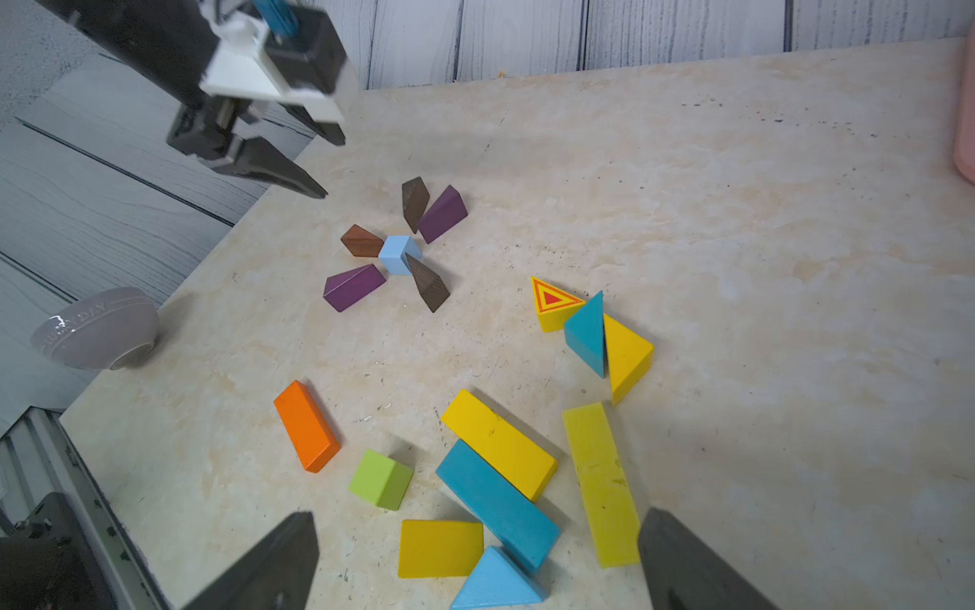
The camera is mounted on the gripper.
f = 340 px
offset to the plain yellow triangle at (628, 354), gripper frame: 9.7 cm right, 3.2 cm down, 13.5 cm forward
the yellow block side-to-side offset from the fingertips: 2.6 cm left
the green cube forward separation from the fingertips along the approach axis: 10.6 cm
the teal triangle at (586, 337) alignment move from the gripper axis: 7.4 cm right, 3.0 cm down
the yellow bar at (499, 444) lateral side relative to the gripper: Right
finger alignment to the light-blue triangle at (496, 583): 0.8 cm right, 11.8 cm down
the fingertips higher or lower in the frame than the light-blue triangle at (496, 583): Higher
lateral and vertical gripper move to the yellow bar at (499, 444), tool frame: 1.1 cm right, 9.1 cm down
